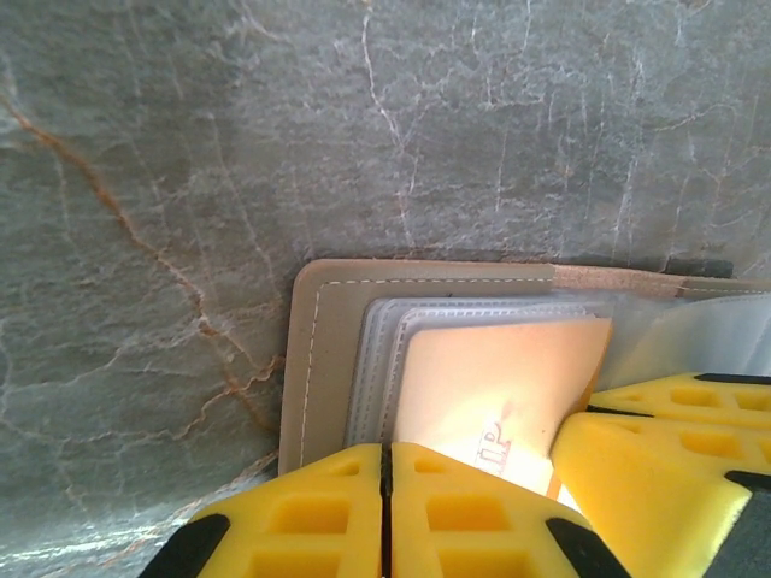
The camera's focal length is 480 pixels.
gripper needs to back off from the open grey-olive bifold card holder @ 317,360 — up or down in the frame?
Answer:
down
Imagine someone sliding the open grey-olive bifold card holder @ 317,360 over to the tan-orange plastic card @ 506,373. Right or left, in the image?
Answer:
right
